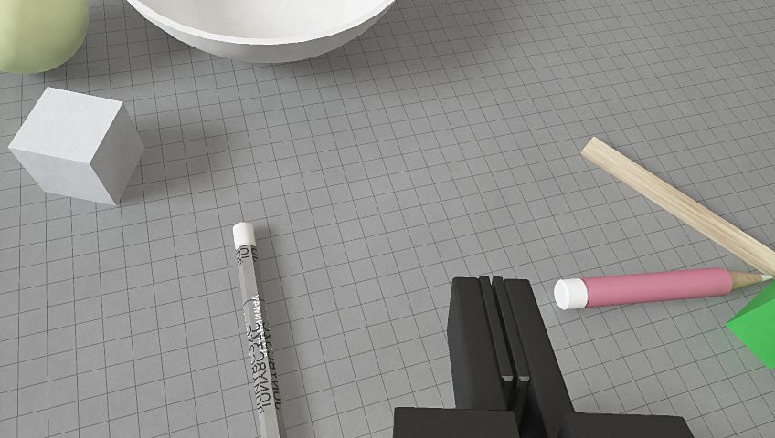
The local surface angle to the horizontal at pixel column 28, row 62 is 74 degrees.
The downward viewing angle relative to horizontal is 60 degrees.
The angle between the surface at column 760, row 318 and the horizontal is 90 degrees.
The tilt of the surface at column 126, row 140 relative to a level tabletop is 90 degrees.
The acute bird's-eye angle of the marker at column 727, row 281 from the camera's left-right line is 7 degrees.
